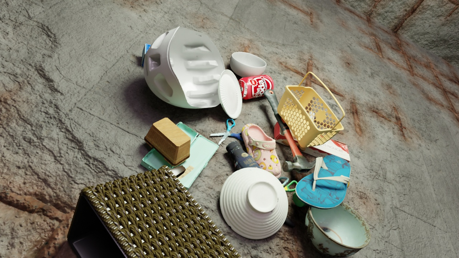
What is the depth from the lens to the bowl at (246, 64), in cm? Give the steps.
Edges: (229, 64), (266, 64)
True size across the view ≈ 13.6 cm
Size in pixels = 266 - 229 = 37 px
Focal length ≈ 330 px
Depth = focal length · true size / size in pixels = 330 · 13.6 / 37 = 121.3 cm
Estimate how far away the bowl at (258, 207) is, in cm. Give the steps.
Edges: (253, 167), (253, 239)
True size across the view ≈ 17.1 cm
Size in pixels = 239 - 167 = 72 px
Depth = focal length · true size / size in pixels = 330 · 17.1 / 72 = 78.4 cm
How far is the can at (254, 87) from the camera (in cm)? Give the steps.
Edges: (240, 90), (273, 83)
True size across the view ≈ 11.8 cm
Size in pixels = √((273 - 240)² + (90 - 83)²) = 34 px
Depth = focal length · true size / size in pixels = 330 · 11.8 / 34 = 114.5 cm
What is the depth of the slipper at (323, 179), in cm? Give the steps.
Edges: (297, 183), (349, 183)
True size across the view ≈ 14.3 cm
Size in pixels = 349 - 297 = 52 px
Depth = focal length · true size / size in pixels = 330 · 14.3 / 52 = 90.8 cm
